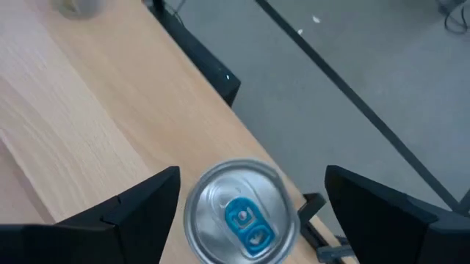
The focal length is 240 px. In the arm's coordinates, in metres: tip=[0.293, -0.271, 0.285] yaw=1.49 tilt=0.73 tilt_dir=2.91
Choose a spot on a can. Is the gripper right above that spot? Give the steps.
Can: pixel (242, 223)
Going straight down, the gripper lands at: (252, 177)
Offset right in the image ≈ -0.004 m
Offset up in the image ≈ -0.020 m
Image right, in the arm's axes = (cos(yaw), sin(yaw)) = (cos(1.49), sin(1.49)) = (0.081, 0.997)
Image up, in the arm's axes = (-sin(yaw), cos(yaw)) = (-0.997, 0.081)
Move = offset right · image right + offset up · image up = -0.004 · (0.081, 0.997) + (-0.020) · (-0.997, 0.081) = (0.020, -0.006) m
New position = tip + move = (0.293, -0.271) + (0.020, -0.006) = (0.313, -0.277) m
Distance to move = √(0.020² + (-0.006)²) = 0.021 m
Lined up (within 0.02 m)? 0.021 ≥ 0.02, so no
